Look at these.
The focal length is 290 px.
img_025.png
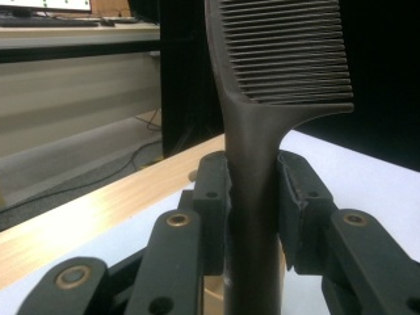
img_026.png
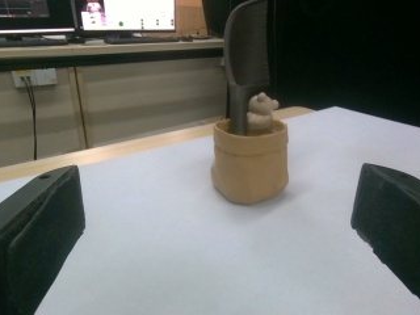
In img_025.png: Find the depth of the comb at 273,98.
Roughly 0.09 m.
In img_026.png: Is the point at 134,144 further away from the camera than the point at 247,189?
Yes.
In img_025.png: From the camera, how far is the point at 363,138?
Roughly 0.77 m.
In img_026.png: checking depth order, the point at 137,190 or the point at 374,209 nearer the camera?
The point at 374,209.
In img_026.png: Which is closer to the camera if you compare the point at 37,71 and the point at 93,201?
The point at 93,201.
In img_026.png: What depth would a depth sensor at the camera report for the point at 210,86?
Roughly 1.79 m.
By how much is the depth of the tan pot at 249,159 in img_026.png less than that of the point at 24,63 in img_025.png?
0.88 m.
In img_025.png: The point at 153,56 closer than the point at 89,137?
Yes.
